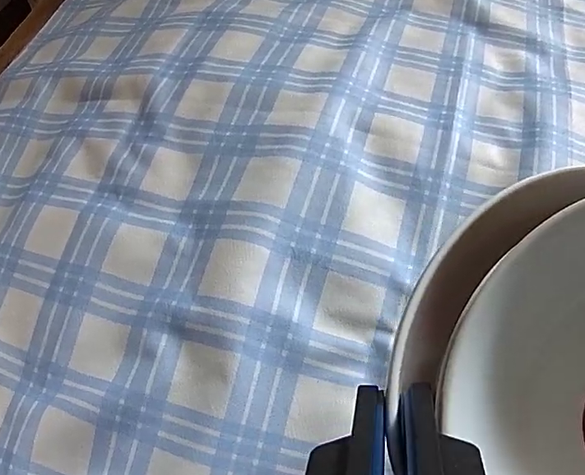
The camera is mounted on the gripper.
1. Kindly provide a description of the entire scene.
A slightly wrinkled cloth with a blue and white checked pattern covers most of the view. On the right, a pale round dish sits within another, and both are cut off by the edge of the image. The dark fingers of a gripper are visible at the bottom, beside the rim of the outer dish.
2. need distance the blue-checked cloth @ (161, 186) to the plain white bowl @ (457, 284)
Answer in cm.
Approximately 19.1 cm
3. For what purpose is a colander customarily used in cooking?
A colander is customarily used to drain liquid from foods such as cooked pasta or washed vegetables.
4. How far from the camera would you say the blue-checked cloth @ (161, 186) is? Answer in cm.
Approximately 27.0 cm
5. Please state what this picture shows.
The picture shows pale, round dishes, one nested inside the other, on a blue and white checked cloth, with dark gripper fingers at the bottom edge.
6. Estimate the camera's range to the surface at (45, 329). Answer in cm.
Approximately 23.6 cm
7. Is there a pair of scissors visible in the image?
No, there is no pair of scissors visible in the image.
